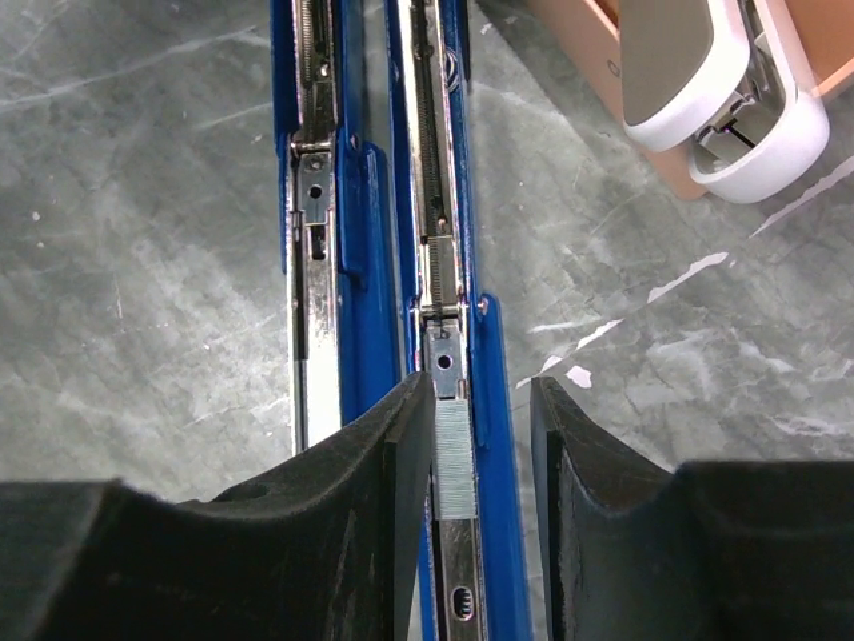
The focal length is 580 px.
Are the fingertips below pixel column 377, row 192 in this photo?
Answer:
Yes.
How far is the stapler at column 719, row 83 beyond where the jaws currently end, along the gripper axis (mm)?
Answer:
About 24 mm.
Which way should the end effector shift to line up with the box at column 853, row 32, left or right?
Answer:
Right.
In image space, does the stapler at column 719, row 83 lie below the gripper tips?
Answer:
No.
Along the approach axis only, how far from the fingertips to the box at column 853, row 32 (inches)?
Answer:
About 3.3 in.
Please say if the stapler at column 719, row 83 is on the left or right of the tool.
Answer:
Right.
